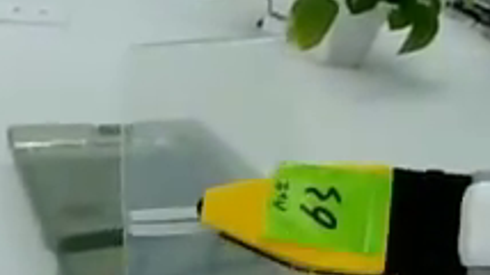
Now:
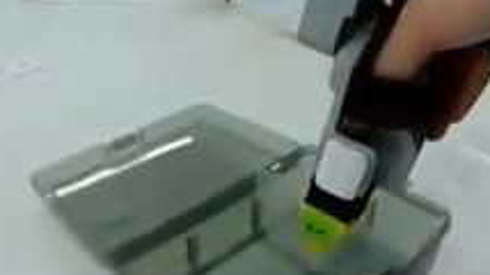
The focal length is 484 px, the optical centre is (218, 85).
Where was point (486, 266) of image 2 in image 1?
out of view
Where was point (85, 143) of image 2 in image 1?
[74, 114]
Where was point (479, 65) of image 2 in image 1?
moved
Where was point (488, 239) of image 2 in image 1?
out of view
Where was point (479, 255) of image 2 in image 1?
out of view
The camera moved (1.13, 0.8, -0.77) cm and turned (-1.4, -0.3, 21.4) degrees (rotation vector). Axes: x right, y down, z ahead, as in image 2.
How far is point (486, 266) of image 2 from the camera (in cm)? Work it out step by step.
Match in image 1: out of view, so can't triangulate
Estimated depth ≈ 26.4 cm
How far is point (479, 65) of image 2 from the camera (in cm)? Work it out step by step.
Match in image 1: it moved, so can't triangulate
Estimated depth ≈ 20.0 cm
